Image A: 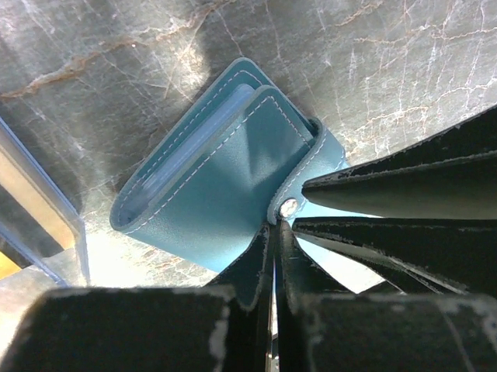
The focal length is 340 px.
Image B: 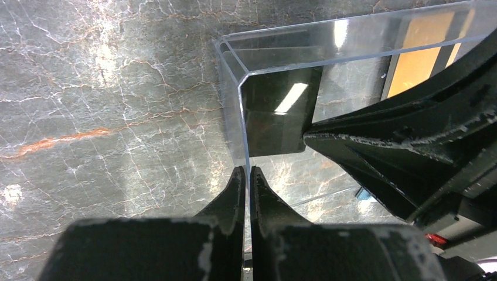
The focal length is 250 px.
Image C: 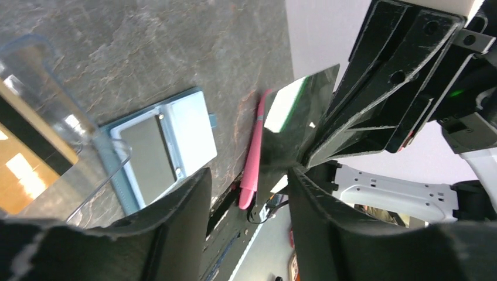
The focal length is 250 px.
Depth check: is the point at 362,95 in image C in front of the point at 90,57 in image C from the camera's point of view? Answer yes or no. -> yes
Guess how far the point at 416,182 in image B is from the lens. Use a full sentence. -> In camera coordinates, the point at 416,182 in image B has a depth of 5.1 inches.
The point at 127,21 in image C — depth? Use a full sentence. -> The depth of the point at 127,21 in image C is 9.8 inches.
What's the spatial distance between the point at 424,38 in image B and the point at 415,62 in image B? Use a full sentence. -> Between the point at 424,38 in image B and the point at 415,62 in image B, the distance is 2.9 inches.
